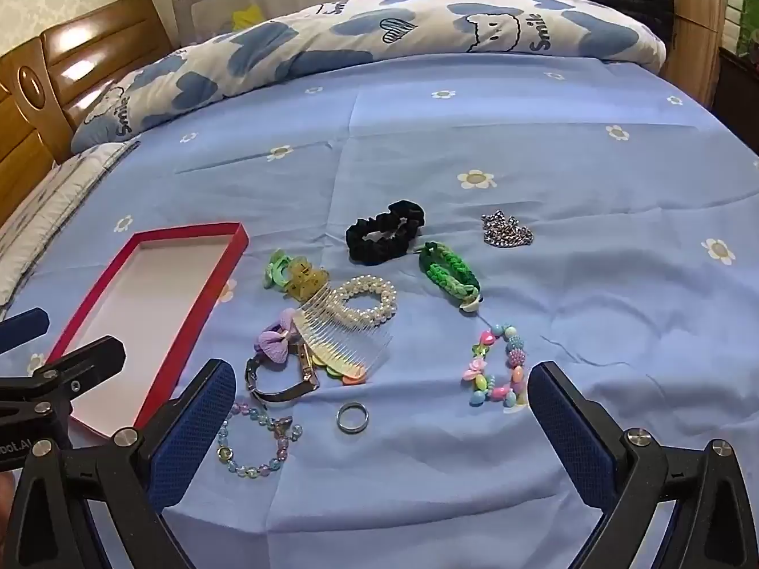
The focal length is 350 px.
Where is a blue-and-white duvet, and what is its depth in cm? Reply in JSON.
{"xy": [671, 277], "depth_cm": 26.1}
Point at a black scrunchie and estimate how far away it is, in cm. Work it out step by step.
Position in the image: (405, 218)
Endpoints: (349, 252), (423, 216)
Size in the image = √((423 - 349)² + (252 - 216)²) = 82 px
Actual size ≈ 8.6 cm
Distance = focal length × actual size / size in the image = 350 × 8.6 / 82 = 36.7 cm
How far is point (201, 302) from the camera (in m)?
0.318
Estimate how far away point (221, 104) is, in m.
0.860
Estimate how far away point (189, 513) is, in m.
0.177
